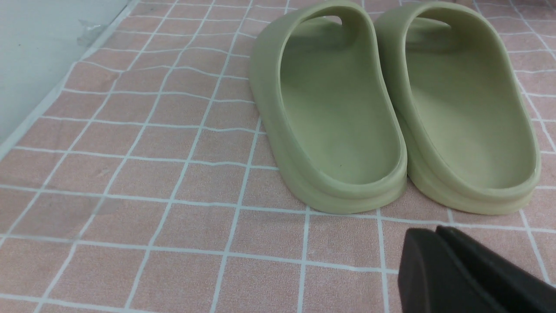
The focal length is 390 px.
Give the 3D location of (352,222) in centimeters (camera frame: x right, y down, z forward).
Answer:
(4.8, 4.1, 26.3)

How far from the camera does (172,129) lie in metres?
0.33

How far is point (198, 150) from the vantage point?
0.32m

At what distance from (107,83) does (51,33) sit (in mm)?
150

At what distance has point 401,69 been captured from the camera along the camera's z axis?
0.30 meters

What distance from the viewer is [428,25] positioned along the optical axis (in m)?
0.38

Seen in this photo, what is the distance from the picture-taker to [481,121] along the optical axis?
0.999ft

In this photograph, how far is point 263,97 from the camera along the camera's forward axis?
32.2cm

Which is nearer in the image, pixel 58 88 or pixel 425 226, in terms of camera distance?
pixel 425 226

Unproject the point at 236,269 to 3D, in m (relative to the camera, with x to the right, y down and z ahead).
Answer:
(-0.027, 0.066, 0.239)

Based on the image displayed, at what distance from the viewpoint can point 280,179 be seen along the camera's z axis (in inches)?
11.48

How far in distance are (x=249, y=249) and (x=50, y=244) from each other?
0.13 m

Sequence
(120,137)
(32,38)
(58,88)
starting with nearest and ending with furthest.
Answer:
(120,137) < (58,88) < (32,38)

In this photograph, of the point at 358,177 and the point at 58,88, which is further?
the point at 58,88

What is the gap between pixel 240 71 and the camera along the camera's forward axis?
398mm

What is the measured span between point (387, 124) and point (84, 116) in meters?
0.26

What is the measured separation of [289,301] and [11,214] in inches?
7.89

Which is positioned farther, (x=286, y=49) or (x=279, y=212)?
(x=286, y=49)

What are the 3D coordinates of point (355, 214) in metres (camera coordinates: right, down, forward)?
(0.051, 0.036, 0.267)

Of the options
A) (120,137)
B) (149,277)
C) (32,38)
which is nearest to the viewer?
(149,277)

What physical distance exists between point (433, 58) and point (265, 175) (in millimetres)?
205

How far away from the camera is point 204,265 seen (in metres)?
0.24

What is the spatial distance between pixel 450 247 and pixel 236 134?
0.24 metres
